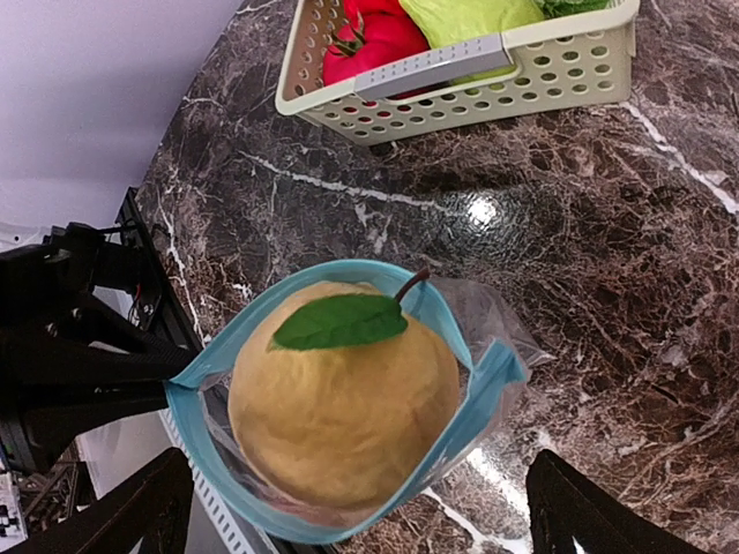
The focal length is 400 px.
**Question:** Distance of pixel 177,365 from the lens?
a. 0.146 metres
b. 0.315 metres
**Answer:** a

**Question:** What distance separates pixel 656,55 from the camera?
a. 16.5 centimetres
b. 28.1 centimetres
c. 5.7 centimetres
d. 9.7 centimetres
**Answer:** a

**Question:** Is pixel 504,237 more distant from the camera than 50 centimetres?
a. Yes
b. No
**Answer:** b

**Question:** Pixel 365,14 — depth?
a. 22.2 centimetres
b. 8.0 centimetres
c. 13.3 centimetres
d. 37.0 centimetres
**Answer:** a

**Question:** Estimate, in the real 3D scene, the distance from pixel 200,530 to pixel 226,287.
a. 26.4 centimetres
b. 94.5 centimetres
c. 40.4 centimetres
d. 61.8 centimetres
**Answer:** a

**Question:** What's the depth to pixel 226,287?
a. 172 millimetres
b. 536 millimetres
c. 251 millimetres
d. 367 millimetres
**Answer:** d

